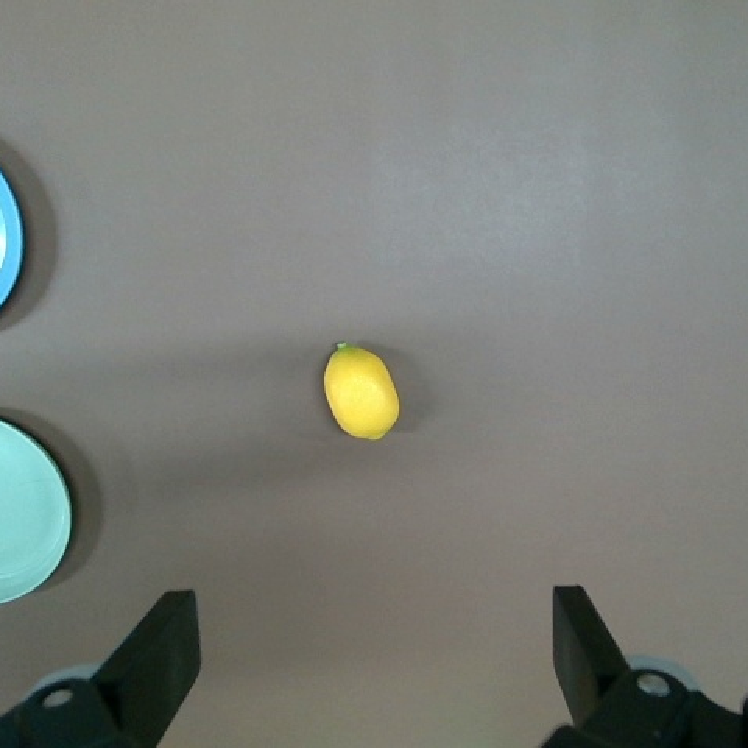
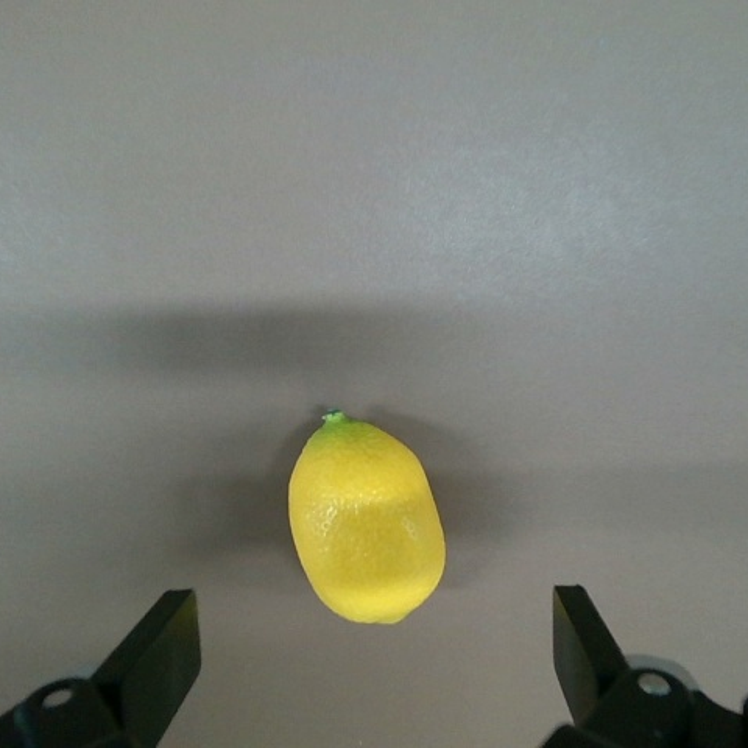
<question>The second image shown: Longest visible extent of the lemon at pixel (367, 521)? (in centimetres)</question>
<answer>9.0 cm or so.</answer>
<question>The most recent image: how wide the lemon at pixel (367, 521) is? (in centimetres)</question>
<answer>Just about 5.8 cm.</answer>
